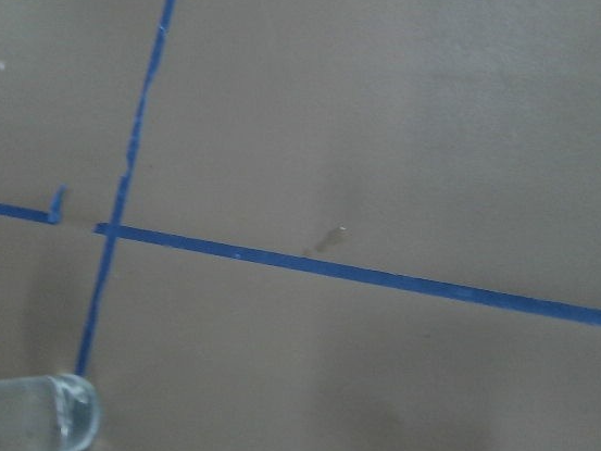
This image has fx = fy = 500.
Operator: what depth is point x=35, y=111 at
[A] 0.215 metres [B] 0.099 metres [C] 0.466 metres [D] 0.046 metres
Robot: [C]
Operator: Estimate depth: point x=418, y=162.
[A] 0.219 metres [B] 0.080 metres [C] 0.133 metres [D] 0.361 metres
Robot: [D]
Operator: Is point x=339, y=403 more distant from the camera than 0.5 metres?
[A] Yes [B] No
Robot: [B]
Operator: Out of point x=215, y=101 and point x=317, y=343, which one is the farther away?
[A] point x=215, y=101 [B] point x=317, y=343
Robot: [A]
